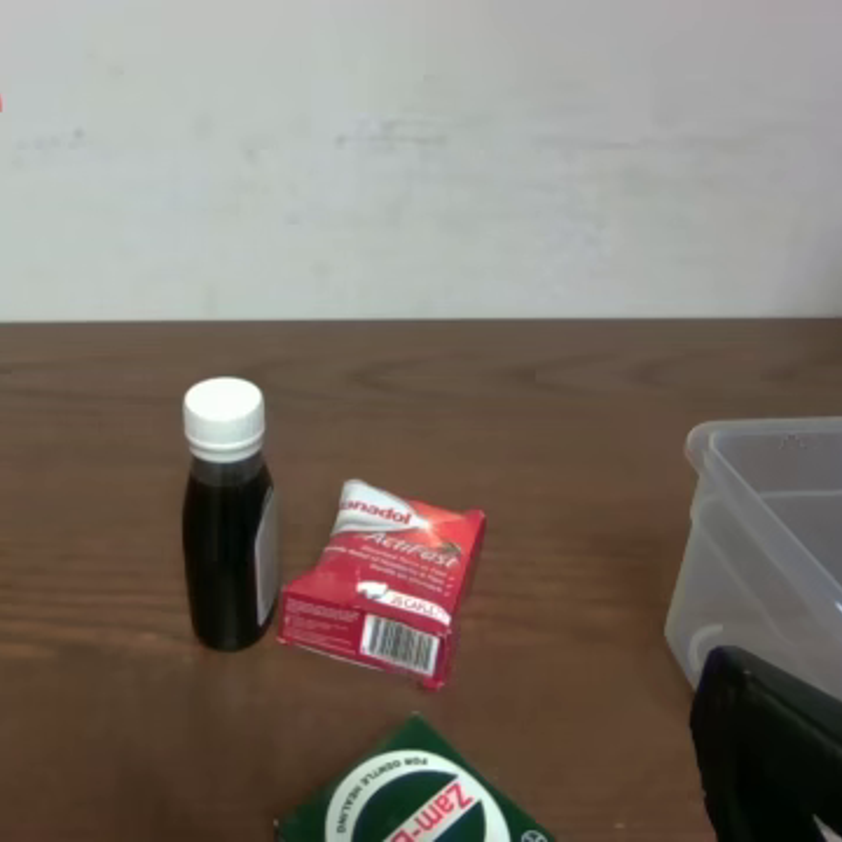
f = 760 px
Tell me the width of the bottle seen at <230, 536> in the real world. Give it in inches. Approximately 1.4 inches.
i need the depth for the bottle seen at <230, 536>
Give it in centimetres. The bottle seen at <230, 536> sits about 29.1 centimetres away.
